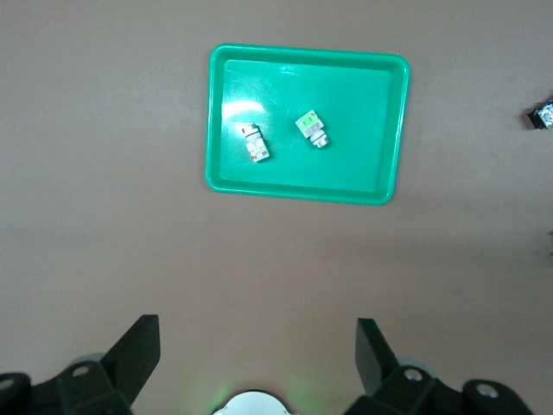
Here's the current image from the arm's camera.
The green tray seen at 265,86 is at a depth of 59 centimetres.
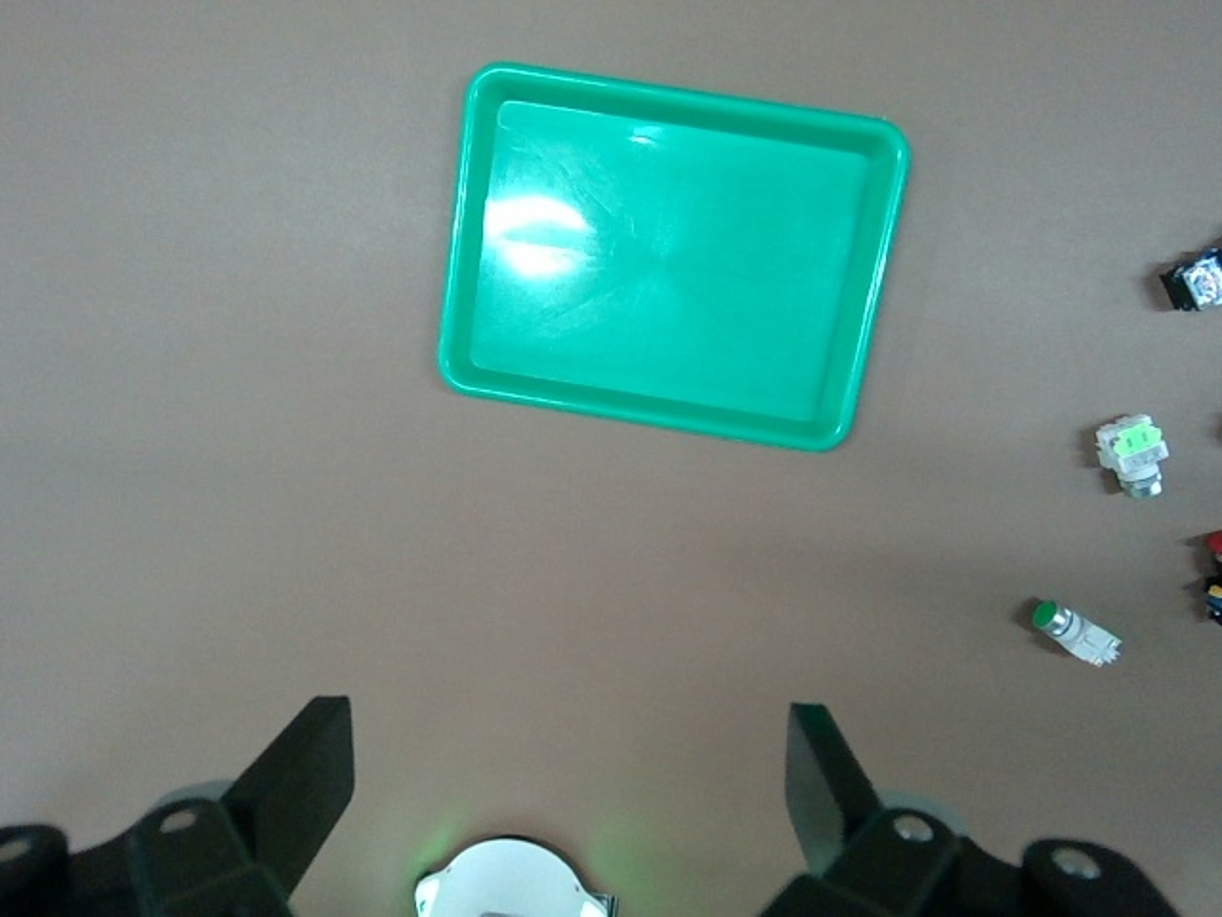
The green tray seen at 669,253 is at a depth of 59 centimetres.
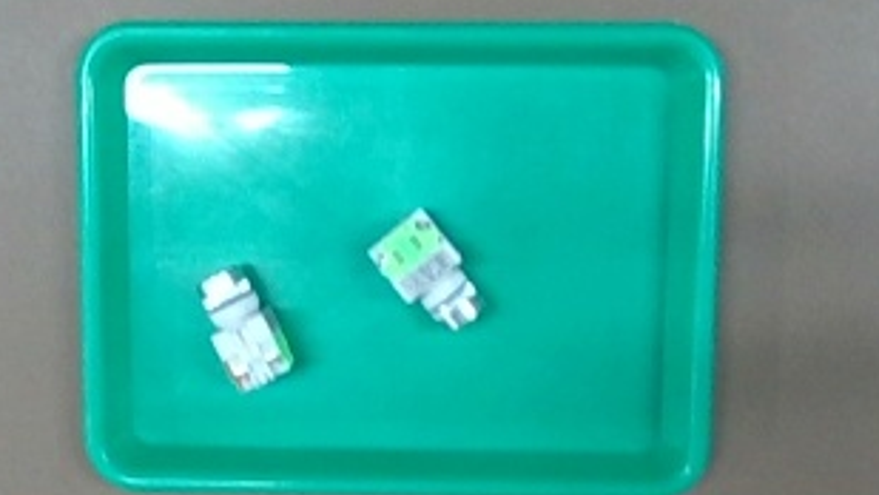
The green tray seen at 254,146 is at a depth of 60 centimetres.
